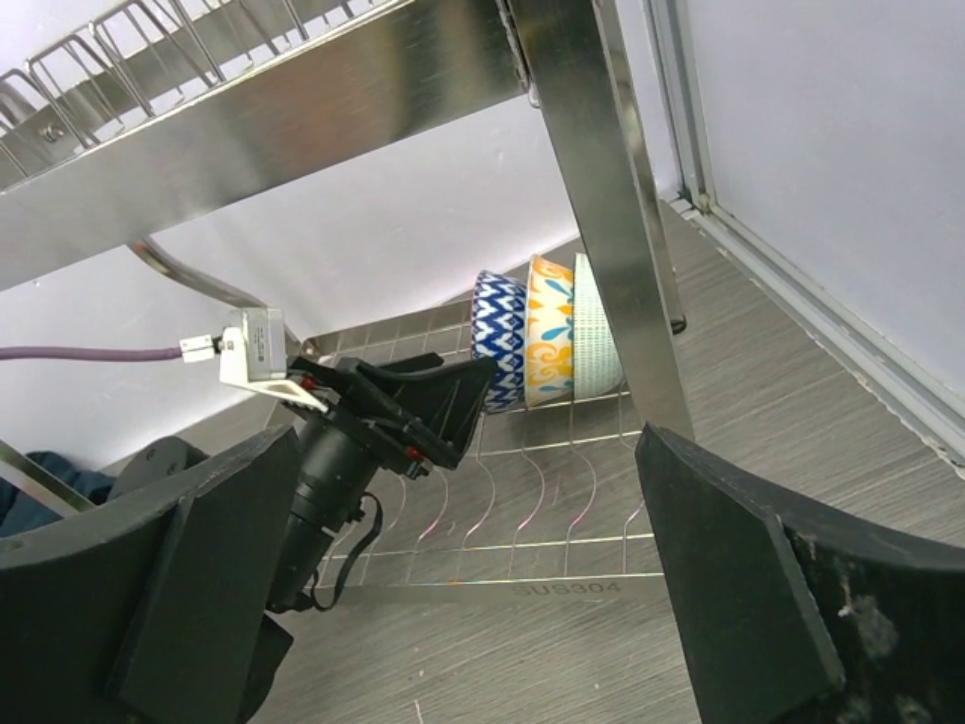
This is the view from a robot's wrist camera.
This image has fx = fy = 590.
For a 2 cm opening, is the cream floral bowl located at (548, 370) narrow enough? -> nope
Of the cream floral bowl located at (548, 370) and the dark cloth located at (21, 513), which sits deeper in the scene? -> dark cloth
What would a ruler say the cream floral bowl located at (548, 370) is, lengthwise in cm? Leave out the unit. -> 10.2
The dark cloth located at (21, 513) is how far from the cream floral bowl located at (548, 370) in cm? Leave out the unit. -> 67.7
